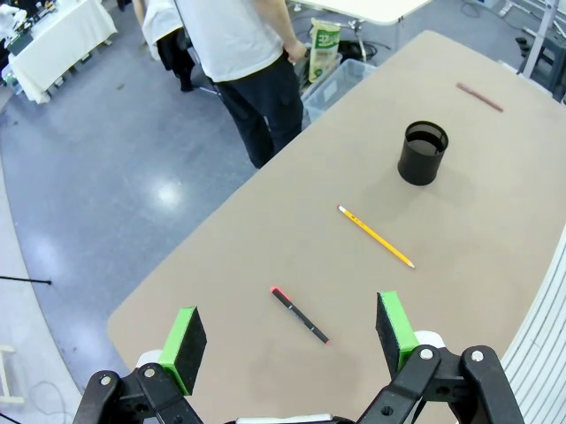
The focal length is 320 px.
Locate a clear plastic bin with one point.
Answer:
[340, 74]

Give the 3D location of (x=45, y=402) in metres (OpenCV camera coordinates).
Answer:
(-1.523, 1.164, 1.389)

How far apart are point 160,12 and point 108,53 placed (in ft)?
6.13

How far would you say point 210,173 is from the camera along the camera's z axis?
1886 mm

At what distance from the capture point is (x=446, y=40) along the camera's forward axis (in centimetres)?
79.5

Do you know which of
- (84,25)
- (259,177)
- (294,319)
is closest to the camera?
(294,319)

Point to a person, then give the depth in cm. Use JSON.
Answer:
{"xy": [234, 45], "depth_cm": 89.5}

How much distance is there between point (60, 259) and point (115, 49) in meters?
2.51

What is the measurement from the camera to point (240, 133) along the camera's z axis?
4.897ft

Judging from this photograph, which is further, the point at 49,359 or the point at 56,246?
the point at 56,246

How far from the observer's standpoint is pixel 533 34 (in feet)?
6.98

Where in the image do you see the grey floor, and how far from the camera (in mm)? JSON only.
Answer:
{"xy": [107, 177], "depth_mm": 2059}

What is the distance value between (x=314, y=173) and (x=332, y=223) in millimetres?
119

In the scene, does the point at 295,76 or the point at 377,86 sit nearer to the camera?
the point at 377,86

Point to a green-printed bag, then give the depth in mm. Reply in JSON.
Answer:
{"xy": [325, 40], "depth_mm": 1732}

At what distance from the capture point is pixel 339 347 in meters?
0.50

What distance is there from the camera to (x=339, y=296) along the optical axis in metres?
0.54

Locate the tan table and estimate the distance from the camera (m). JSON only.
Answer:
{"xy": [469, 213], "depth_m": 0.557}

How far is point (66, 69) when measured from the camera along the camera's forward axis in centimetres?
279.8

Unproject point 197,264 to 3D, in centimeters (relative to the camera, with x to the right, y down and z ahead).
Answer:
(-16.8, 8.7, 60.4)

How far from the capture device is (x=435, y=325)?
483 mm

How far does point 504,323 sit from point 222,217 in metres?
0.58
